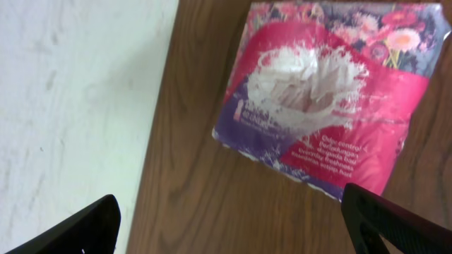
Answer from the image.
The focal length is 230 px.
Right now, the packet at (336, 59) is 11 centimeters from the gripper tips.
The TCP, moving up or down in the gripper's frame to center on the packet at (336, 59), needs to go 5 centimeters up.
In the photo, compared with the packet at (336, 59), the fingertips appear lower.
